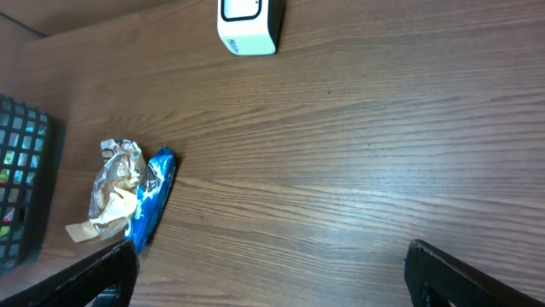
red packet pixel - not in the image
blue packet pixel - (x=153, y=196)
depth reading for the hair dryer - no hair dryer in view
